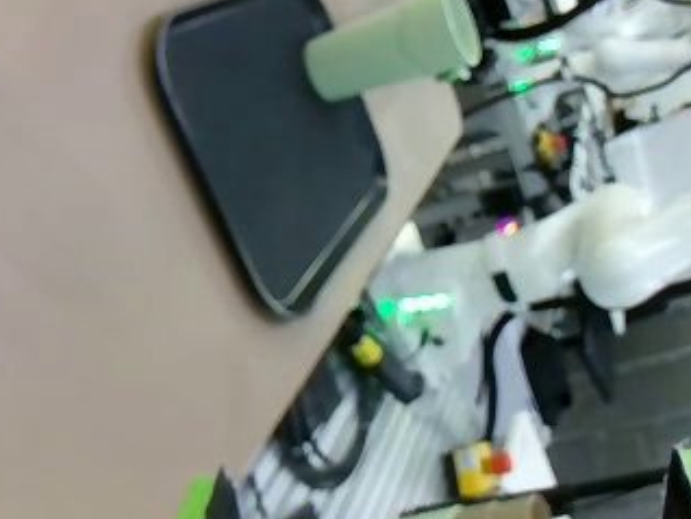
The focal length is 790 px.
**Question:** Pixel (561, 83) is further than pixel (518, 500) by how much?
**Answer:** Pixel (561, 83) is 195.6 centimeters farther back.

**Question:** What distance is pixel (500, 198) from the camera at?
**Answer:** 282.4 centimeters from the camera.

**Question:** Can you tell how far pixel (637, 176) is from the camera?
**Answer:** Pixel (637, 176) sits about 262.8 centimeters away.

**Question:** Find the depth of pixel (409, 381).
**Answer:** The camera is 108.7 centimeters from pixel (409, 381).

**Question:** Give me the range from the camera to pixel (505, 289).
**Answer:** Close to 115.2 centimeters.

**Question:** How long would a straight line from pixel (505, 289) to pixel (209, 124) be?
**Answer:** Straight line: 66.2 centimeters.

**Question:** Please tell me the depth of pixel (209, 124) as seen from the camera.
**Answer:** Maybe 60.4 centimeters.

**Question:** Let me check the distance from pixel (561, 83) to pixel (500, 198).
**Answer:** Best guess: 47.7 centimeters.

